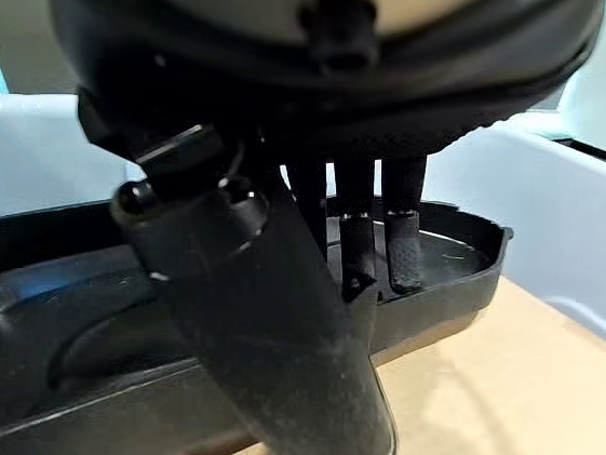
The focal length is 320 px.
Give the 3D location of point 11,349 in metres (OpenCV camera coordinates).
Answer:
(-0.144, 0.061, 0.164)

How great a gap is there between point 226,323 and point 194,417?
5.8 cm

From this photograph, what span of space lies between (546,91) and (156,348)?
7.11 inches

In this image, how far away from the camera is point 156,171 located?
0.203ft

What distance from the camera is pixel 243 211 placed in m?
0.063

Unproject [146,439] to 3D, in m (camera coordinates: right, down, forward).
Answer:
(-0.049, 0.067, 0.102)

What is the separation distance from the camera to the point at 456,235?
0.798ft

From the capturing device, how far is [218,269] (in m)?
0.064

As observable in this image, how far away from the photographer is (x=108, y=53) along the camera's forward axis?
0.053 metres

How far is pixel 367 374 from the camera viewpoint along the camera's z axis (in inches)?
3.58

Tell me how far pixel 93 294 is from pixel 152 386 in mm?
122

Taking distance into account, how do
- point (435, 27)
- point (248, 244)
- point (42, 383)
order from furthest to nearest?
1. point (42, 383)
2. point (248, 244)
3. point (435, 27)

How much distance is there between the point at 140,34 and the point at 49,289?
7.81 inches

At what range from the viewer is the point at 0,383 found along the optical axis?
147mm

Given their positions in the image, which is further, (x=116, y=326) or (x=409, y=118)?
(x=116, y=326)

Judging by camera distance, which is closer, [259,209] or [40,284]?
[259,209]

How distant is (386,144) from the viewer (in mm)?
72

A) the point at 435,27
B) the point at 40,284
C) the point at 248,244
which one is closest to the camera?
the point at 435,27

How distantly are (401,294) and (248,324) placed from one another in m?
0.094

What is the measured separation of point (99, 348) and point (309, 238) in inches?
5.97

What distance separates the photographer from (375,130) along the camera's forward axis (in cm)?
6.4

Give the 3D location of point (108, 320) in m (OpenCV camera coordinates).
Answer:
(-0.106, 0.051, 0.180)

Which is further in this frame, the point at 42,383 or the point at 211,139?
the point at 42,383
